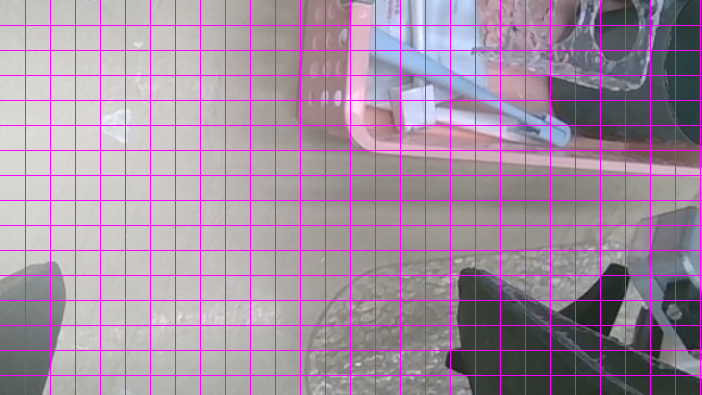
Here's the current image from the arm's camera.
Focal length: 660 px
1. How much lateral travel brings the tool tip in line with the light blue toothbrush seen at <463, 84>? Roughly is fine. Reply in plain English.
For the light blue toothbrush seen at <463, 84>: 11 cm to the right.
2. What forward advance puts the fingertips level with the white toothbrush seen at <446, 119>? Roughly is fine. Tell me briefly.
21 cm ahead.
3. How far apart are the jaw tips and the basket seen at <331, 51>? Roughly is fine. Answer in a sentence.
I'd put it at 19 cm.
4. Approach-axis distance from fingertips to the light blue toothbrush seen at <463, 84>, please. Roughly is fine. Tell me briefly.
Close to 21 cm.
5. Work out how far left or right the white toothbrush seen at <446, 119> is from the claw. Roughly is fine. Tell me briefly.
Close to 10 cm to the right.
